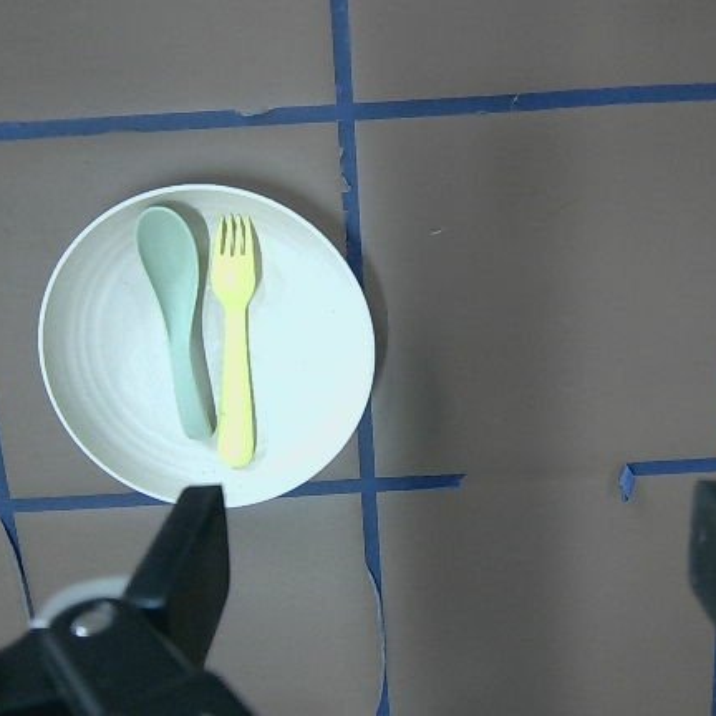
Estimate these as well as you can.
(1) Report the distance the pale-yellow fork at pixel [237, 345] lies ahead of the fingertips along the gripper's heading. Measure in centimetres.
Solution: 31 centimetres from the fingertips.
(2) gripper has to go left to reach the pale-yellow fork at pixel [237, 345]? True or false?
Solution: true
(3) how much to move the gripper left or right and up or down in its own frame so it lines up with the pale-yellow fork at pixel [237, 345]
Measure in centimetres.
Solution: It's 12 centimetres left and 5 centimetres down.
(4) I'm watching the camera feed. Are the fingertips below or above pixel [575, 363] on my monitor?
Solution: The fingertips appear below pixel [575, 363] in the photo.
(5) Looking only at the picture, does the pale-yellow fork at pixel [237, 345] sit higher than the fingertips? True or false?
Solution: True.
